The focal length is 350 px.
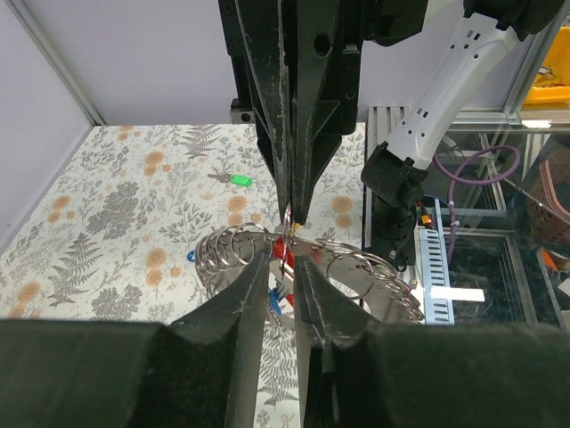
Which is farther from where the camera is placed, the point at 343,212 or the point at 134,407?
the point at 343,212

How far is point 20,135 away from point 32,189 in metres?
0.119

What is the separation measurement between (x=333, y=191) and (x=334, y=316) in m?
0.600

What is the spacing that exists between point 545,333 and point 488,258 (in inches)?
23.27

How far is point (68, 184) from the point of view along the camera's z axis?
79.0 centimetres

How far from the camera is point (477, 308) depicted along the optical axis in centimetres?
50.0

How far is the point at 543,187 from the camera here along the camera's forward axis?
0.697 metres

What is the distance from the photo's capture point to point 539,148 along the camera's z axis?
75.3cm

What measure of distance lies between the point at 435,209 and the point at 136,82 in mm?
747

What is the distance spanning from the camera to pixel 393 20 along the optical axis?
261mm

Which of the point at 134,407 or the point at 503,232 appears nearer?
the point at 134,407

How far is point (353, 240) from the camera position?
0.599 metres

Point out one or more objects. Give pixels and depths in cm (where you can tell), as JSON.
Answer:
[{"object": "blue key", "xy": [272, 304]}, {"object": "green key", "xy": [239, 179], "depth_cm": 72.2}, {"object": "red key", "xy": [280, 249]}]

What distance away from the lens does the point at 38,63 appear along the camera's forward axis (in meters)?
0.785

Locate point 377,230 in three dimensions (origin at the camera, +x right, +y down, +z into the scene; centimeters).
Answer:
(15.3, 2.0, 59.0)

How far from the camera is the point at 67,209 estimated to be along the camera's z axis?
2.425ft

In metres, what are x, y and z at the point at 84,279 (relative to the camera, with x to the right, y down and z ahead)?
(-0.369, 0.111, 0.625)

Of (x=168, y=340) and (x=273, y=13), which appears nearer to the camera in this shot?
(x=168, y=340)
